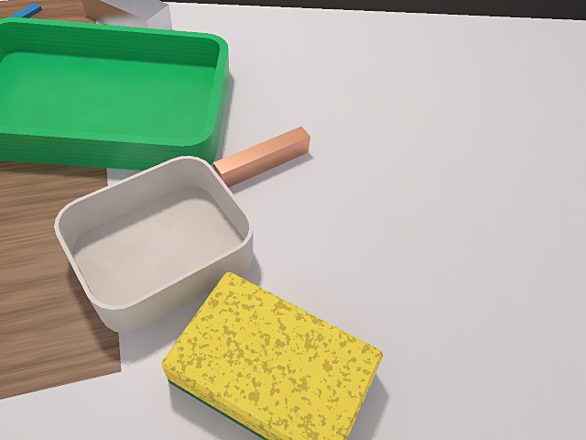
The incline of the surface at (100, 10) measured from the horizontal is 90 degrees.
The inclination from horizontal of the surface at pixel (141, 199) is 89 degrees.
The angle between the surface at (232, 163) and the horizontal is 1 degree.
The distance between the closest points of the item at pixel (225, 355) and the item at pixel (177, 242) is 0.006 m.
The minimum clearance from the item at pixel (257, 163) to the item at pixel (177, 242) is 0.008 m.
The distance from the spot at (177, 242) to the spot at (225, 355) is 0.097 m.
